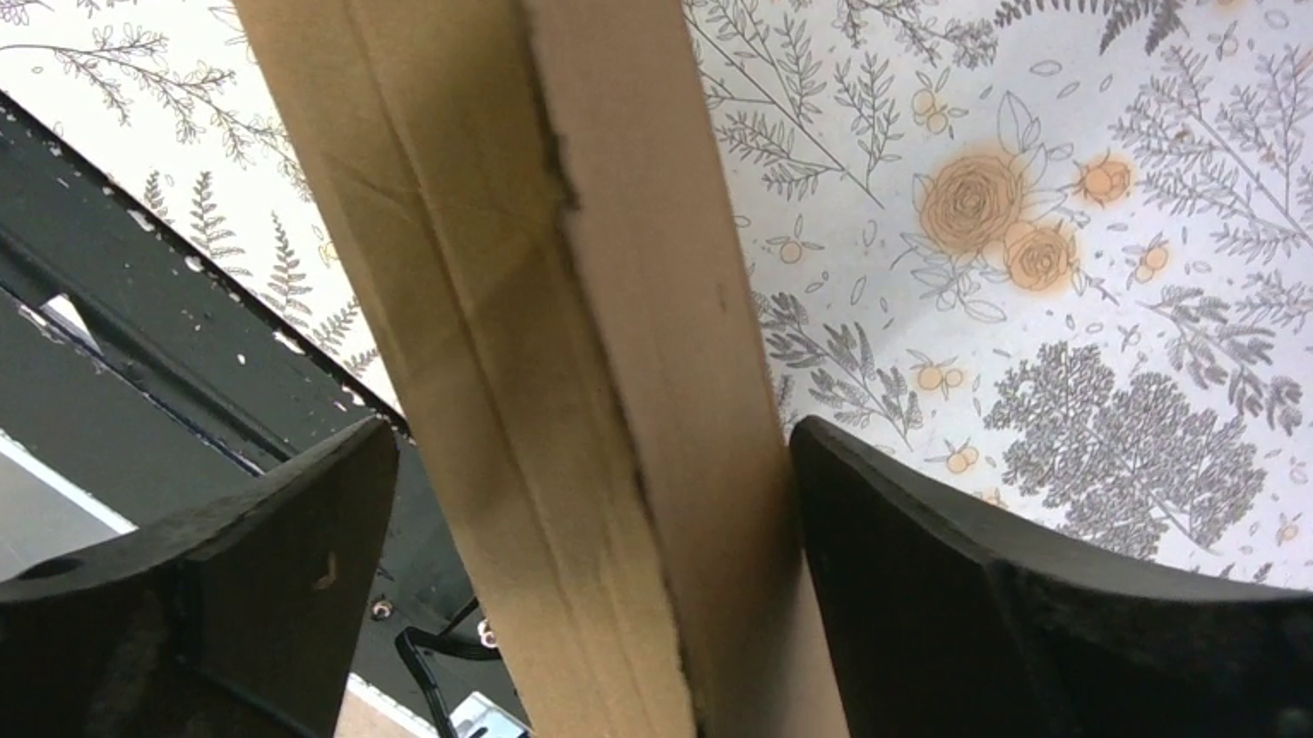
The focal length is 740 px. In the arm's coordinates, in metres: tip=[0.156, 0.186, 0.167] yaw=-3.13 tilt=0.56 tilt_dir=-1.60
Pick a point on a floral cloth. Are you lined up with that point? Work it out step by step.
Floral cloth: pixel (1007, 88)
Going straight down, the gripper lands at: (590, 426)
Error right in the picture ~ 0.167 m
Error up in the picture ~ 0.066 m
Picture right, in the arm's axes = (cos(yaw), sin(yaw)) = (cos(-3.13), sin(-3.13)) = (-1.000, -0.012)
Picture up, in the arm's axes = (-sin(yaw), cos(yaw)) = (0.012, -1.000)
Move = error right * picture right + error up * picture up = 0.167 * (-1.000, -0.012) + 0.066 * (0.012, -1.000) = (-0.166, -0.068) m
Goal = tip + move = (0.156, 0.186) + (-0.166, -0.068) = (-0.010, 0.118) m
Length of the move = sqrt((-0.166)**2 + (-0.068)**2) = 0.179 m
Lined up (within 0.02 m)? 0.179 >= 0.02, so no
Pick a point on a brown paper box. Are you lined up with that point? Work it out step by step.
Brown paper box: pixel (504, 137)
Going straight down, the gripper lands at: (590, 426)
Error right in the picture ~ -0.011 m
Error up in the picture ~ 0.059 m
Picture right, in the arm's axes = (cos(yaw), sin(yaw)) = (cos(-3.13), sin(-3.13)) = (-1.000, -0.012)
Picture up, in the arm's axes = (-sin(yaw), cos(yaw)) = (0.012, -1.000)
Move = error right * picture right + error up * picture up = -0.011 * (-1.000, -0.012) + 0.059 * (0.012, -1.000) = (0.012, -0.059) m
Goal = tip + move = (0.156, 0.186) + (0.012, -0.059) = (0.168, 0.127) m
Length of the move = sqrt(0.012**2 + (-0.059)**2) = 0.060 m
Lined up (within 0.02 m)? 0.060 >= 0.02, so no
